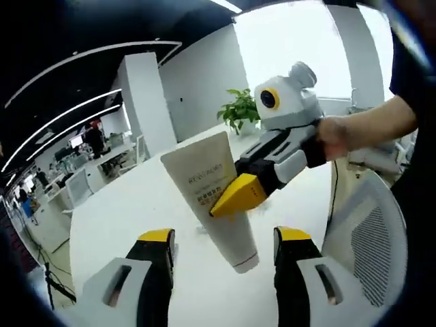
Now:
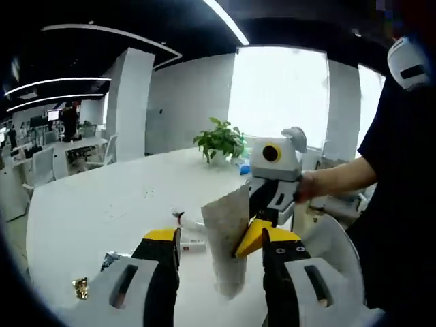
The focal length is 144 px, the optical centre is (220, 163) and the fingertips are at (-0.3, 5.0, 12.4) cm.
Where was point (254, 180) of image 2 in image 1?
[266, 134]
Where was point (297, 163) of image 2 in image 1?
[304, 102]
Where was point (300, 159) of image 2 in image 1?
[310, 98]
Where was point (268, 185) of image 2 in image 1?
[279, 136]
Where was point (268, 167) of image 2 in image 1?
[273, 115]
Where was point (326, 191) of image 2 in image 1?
[360, 140]
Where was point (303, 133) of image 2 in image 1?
[306, 67]
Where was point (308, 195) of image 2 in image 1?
[342, 146]
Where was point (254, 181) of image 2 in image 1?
[266, 136]
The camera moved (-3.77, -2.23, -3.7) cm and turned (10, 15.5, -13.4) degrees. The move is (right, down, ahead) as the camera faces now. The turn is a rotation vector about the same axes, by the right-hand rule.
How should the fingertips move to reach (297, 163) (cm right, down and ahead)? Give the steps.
Match in image 1: (304, 102)
Lens distortion: too large to triangulate
Depth ~ 17.9 cm
Right of the camera ~ 10.6 cm
Down from the camera ~ 0.0 cm
Offset = (right, down, depth) - fingertips = (10.6, 0.0, 17.9) - (-0.3, 5.0, 12.4) = (10.9, -5.0, 5.5) cm
Between the fingers? no
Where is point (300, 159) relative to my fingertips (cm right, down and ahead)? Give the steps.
Match in image 1: (310, 98)
Lens distortion: too large to triangulate
Depth ~ 18.6 cm
Right of the camera ~ 11.5 cm
Down from the camera ~ -0.6 cm
Offset = (right, down, depth) - fingertips = (11.5, -0.6, 18.6) - (-0.3, 5.0, 12.4) = (11.8, -5.6, 6.2) cm
Between the fingers? no
